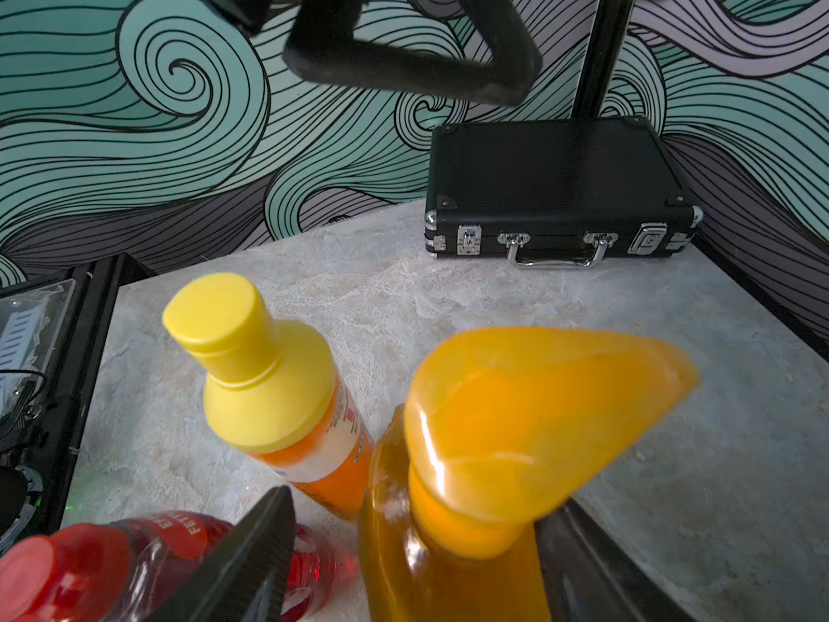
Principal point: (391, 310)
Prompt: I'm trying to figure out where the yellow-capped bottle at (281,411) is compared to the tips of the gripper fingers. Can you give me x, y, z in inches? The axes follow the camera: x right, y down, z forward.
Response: [-1.8, -0.6, 1.3]

